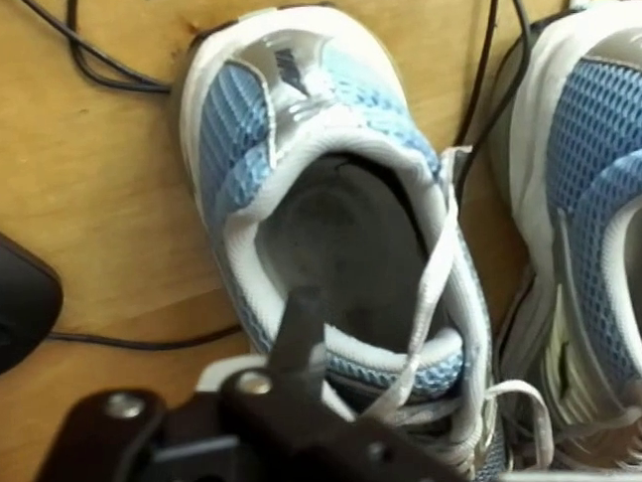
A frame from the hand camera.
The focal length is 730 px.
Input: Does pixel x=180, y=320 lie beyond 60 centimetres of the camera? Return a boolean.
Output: false
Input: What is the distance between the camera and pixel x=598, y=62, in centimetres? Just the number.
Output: 24.3
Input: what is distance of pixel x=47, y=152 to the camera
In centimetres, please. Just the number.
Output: 27.9
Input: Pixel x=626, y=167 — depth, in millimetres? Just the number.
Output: 219
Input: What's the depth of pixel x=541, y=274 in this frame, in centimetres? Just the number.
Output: 30.4
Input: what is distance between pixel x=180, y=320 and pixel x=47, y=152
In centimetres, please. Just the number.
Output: 8.9
